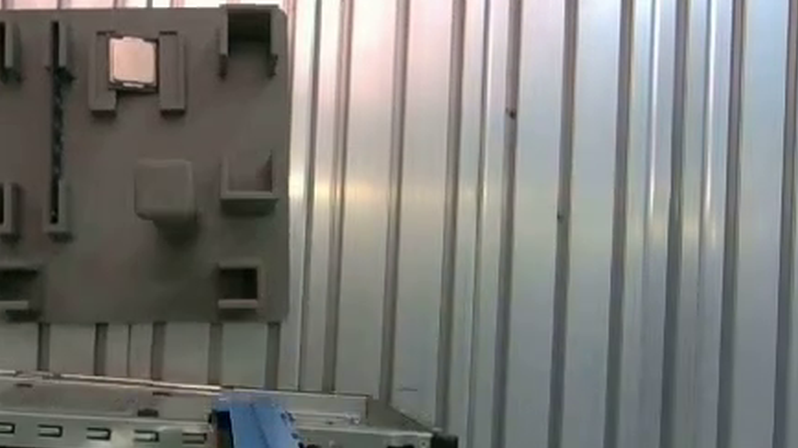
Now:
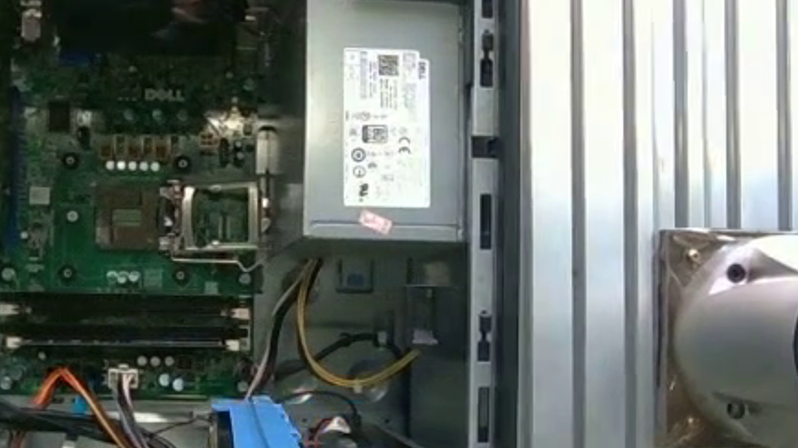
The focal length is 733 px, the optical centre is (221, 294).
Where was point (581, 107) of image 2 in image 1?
out of view
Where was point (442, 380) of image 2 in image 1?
out of view
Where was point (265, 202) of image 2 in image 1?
out of view
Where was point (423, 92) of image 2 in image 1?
out of view
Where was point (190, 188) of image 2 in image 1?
out of view
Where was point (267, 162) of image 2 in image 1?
out of view
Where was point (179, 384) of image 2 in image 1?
out of view
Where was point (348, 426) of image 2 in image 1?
out of view
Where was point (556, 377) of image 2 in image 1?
out of view
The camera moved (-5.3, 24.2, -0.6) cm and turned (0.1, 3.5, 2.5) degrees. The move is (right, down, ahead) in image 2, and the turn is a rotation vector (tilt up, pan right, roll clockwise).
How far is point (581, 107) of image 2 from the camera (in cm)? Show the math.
Match in image 1: out of view, so can't triangulate
Depth ≈ 53.0 cm
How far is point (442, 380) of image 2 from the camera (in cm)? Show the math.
Match in image 1: out of view, so can't triangulate
Depth ≈ 40.1 cm
